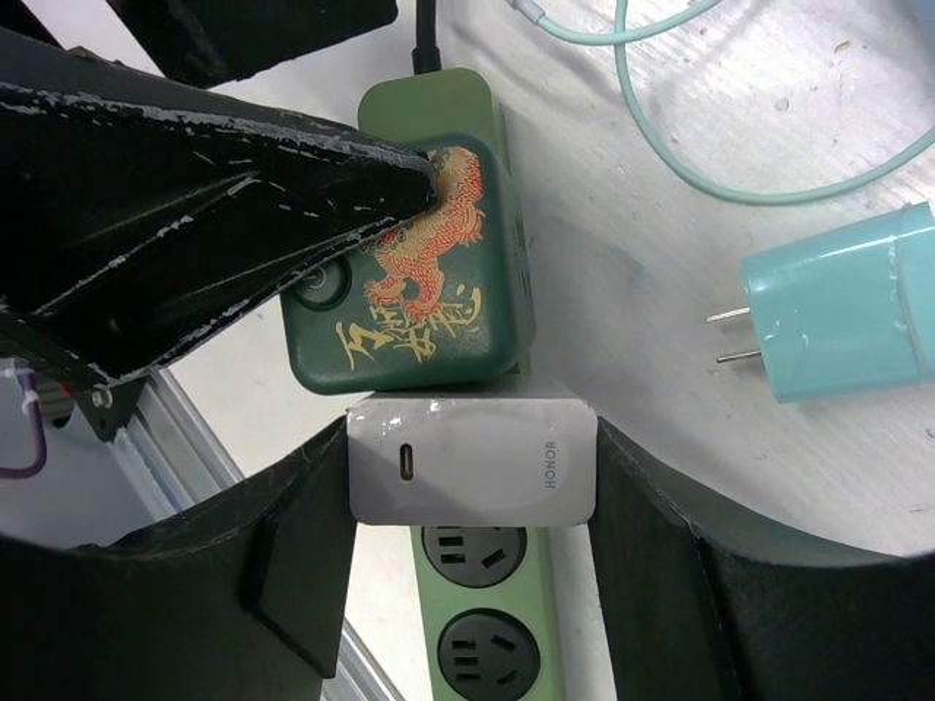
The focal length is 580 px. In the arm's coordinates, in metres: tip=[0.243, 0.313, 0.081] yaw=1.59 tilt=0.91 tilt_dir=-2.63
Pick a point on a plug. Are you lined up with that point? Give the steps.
Plug: pixel (842, 298)
Where the gripper would land if lowered vertically: (473, 428)
Error right in the image ≈ 0.081 m
Error up in the image ≈ 0.033 m
Image right, in the arm's axes = (cos(yaw), sin(yaw)) = (cos(1.59), sin(1.59)) = (-0.019, 1.000)
Image up, in the arm's axes = (-sin(yaw), cos(yaw)) = (-1.000, -0.019)
Move = error right · image right + error up · image up = 0.081 · (-0.019, 1.000) + 0.033 · (-1.000, -0.019) = (-0.035, 0.080) m
Goal = tip + move = (0.243, 0.313) + (-0.035, 0.080) = (0.208, 0.393) m
Distance to move = √((-0.035)² + 0.080²) = 0.087 m
Lined up (within 0.02 m)? 0.087 ≥ 0.02, so no
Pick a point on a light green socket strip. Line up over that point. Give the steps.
Light green socket strip: pixel (417, 108)
Where the gripper would land if lowered vertically: (473, 428)
Error right in the image ≈ -0.036 m
Error up in the image ≈ 0.093 m
Image right, in the arm's axes = (cos(yaw), sin(yaw)) = (cos(1.59), sin(1.59)) = (-0.019, 1.000)
Image up, in the arm's axes = (-sin(yaw), cos(yaw)) = (-1.000, -0.019)
Move = error right · image right + error up · image up = -0.036 · (-0.019, 1.000) + 0.093 · (-1.000, -0.019) = (-0.092, -0.038) m
Goal = tip + move = (0.243, 0.313) + (-0.092, -0.038) = (0.151, 0.275) m
Distance to move = √((-0.092)² + (-0.038)²) = 0.100 m
Lined up before moving (within 0.02 m)? 0.100 ≥ 0.02, so no
